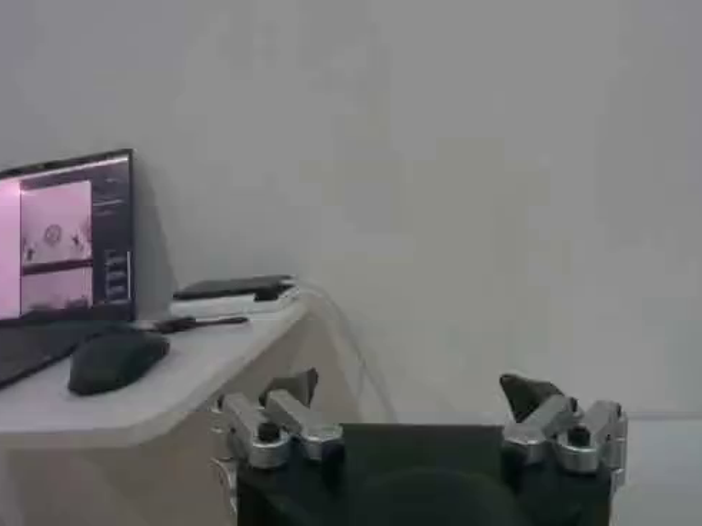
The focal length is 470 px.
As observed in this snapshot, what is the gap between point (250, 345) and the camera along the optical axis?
0.503 metres

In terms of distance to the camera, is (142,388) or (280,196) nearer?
(142,388)

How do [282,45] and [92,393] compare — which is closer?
[92,393]

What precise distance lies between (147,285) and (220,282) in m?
0.131

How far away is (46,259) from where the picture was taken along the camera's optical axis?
0.757 metres

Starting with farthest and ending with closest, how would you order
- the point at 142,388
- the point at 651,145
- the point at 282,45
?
the point at 282,45, the point at 651,145, the point at 142,388

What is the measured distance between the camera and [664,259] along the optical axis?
0.544 m

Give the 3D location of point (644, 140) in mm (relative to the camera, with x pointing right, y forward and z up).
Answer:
(350, 533, 146)

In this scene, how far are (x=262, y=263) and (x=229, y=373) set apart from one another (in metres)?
0.265

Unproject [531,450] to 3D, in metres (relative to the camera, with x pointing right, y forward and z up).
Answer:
(0.051, 0.128, -0.053)

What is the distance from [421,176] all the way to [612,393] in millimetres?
377

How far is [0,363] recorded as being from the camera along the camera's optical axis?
0.563 metres

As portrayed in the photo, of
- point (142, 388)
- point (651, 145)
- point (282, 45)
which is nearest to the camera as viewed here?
point (142, 388)

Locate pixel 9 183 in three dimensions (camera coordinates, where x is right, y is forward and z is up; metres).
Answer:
(-0.550, 0.812, 0.128)

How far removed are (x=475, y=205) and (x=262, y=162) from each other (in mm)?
305

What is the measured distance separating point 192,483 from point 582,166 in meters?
0.751

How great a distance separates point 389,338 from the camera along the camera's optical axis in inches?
25.87

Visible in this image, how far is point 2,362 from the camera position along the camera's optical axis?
0.562m

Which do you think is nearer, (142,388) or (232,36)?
(142,388)

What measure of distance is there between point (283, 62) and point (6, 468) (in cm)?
85.1

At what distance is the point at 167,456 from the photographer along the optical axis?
783 mm

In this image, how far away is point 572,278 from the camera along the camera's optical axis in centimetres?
57.8

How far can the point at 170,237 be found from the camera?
0.742m
